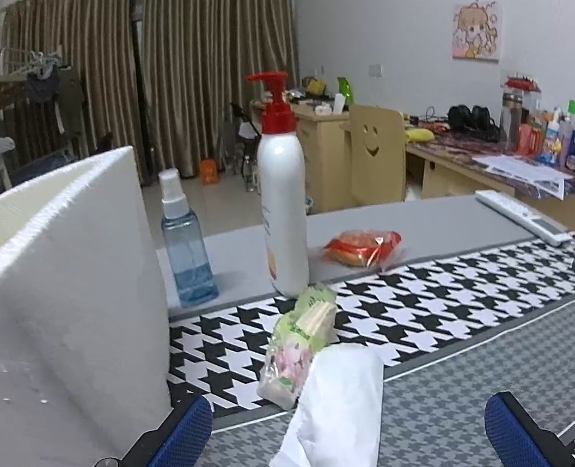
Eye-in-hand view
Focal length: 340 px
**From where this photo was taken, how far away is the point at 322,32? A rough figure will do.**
Around 2.7 meters.

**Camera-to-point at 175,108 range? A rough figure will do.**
It's 3.3 meters away.

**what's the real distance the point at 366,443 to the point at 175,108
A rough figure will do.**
approx 3.7 meters

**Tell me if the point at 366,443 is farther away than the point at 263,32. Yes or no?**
no

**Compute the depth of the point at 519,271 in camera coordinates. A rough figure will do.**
0.3 meters.

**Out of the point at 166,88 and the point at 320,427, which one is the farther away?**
The point at 166,88, I'd say.

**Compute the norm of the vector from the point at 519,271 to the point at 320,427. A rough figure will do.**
Straight line: 0.3 meters.

